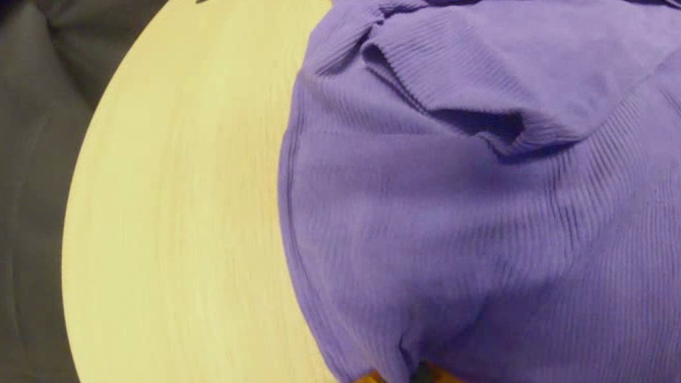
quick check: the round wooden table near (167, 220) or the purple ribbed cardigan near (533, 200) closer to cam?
The purple ribbed cardigan
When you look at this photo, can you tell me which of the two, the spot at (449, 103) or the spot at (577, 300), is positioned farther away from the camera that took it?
The spot at (449, 103)
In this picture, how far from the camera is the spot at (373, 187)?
15.4 cm
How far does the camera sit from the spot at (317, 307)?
14.8 cm
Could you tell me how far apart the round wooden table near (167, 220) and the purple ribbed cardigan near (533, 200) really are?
22.7 cm
